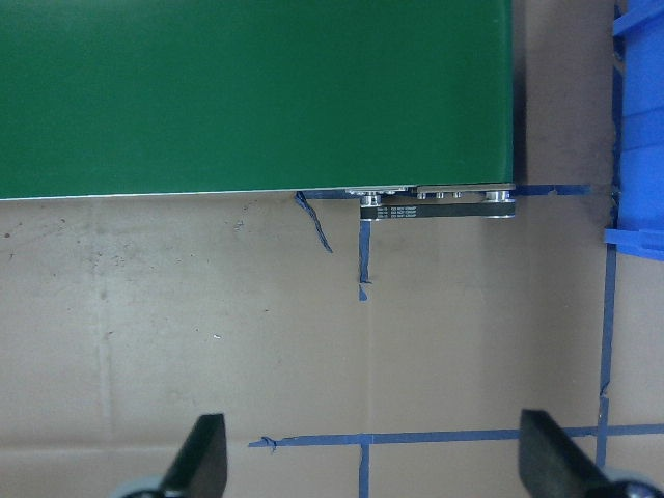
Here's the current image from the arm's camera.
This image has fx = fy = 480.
Determine whether pixel x=485, y=350 is positioned at a distance of less than 300 millimeters from the camera. Reply YES or NO. NO.
From the camera's point of view, which is nearer: pixel x=123, y=141 or pixel x=570, y=282? Should be pixel x=123, y=141.
Tell me the distance between the camera and pixel x=441, y=175. Answer in millimetres. It's roughly 381 millimeters from the lens.
Can you tell how far pixel x=215, y=192 is from the camera? Answer in millimetres. It's 378 millimeters away.
Let me know the depth of pixel x=298, y=43. Answer in millimetres. The depth is 370 millimeters.
Next, the distance between pixel x=331, y=63 and pixel x=485, y=350. Answer in millimetres. Approximately 300 millimeters.
Compute the depth of pixel x=331, y=63 in camera coordinates. Answer in millimetres. It's roughly 372 millimeters from the lens.
